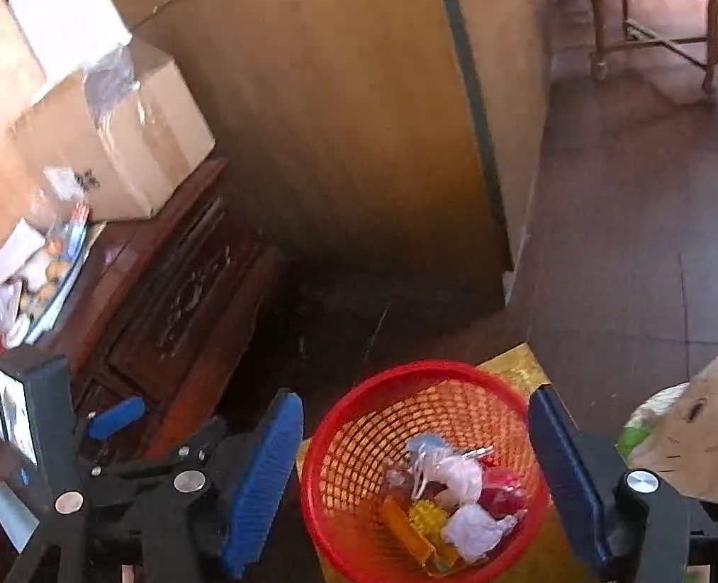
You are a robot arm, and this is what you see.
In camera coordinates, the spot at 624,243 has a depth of 78.4 centimetres.
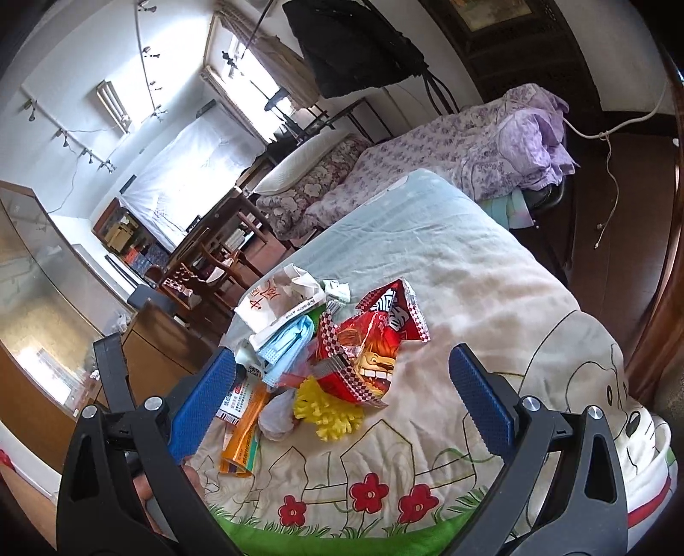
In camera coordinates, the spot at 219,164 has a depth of 312.7 centimetres.
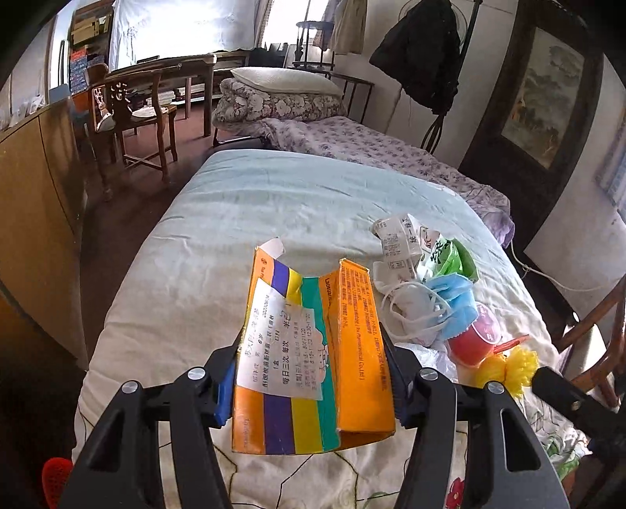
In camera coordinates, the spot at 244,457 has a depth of 9.7 centimetres.
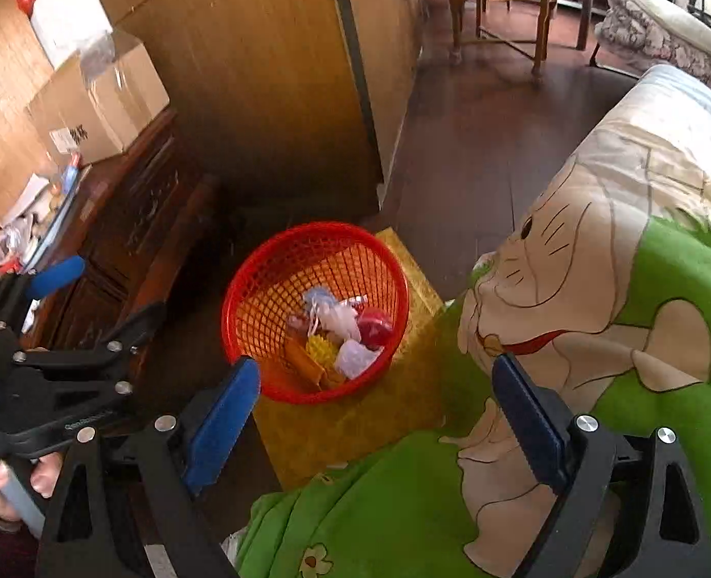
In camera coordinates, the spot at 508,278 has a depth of 19.1 centimetres.
